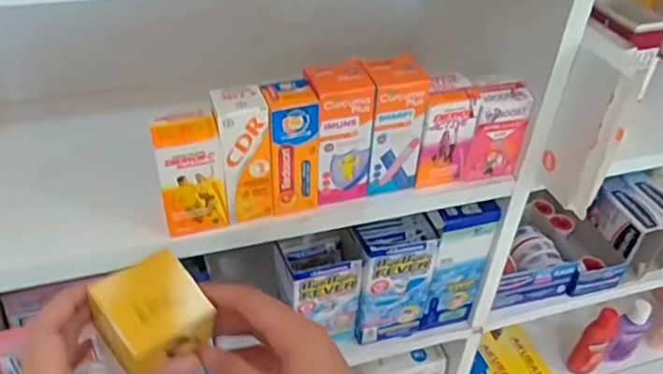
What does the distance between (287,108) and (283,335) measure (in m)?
0.174

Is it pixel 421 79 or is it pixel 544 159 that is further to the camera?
pixel 544 159

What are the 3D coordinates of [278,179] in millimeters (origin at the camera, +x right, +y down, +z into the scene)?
(-43, -6, 473)

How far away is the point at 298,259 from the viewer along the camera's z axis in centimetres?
62.1

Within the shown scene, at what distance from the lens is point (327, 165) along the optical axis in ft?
1.583

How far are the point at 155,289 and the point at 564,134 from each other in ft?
1.190

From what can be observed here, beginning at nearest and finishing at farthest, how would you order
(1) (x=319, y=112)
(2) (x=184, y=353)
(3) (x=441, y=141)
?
1. (2) (x=184, y=353)
2. (1) (x=319, y=112)
3. (3) (x=441, y=141)

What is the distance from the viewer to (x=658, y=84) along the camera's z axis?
0.833 meters

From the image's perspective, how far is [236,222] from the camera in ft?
1.586

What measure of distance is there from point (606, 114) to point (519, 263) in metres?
0.292

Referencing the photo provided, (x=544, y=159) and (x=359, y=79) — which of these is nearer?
(x=359, y=79)

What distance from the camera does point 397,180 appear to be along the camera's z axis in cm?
52.2

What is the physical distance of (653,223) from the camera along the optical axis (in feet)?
2.282

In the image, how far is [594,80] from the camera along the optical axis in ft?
1.500

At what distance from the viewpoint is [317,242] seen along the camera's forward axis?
0.623 meters

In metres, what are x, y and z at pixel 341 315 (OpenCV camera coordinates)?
(0.011, 0.138, 0.631)

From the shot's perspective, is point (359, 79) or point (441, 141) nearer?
point (359, 79)

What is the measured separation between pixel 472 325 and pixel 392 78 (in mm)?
354

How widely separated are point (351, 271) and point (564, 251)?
11.86 inches

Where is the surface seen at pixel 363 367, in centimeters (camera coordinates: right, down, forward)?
(3.9, 22.5, 73.3)

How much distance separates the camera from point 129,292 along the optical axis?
308mm

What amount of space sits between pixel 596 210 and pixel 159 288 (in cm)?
61.6

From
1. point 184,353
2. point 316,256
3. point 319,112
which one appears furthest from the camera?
point 316,256
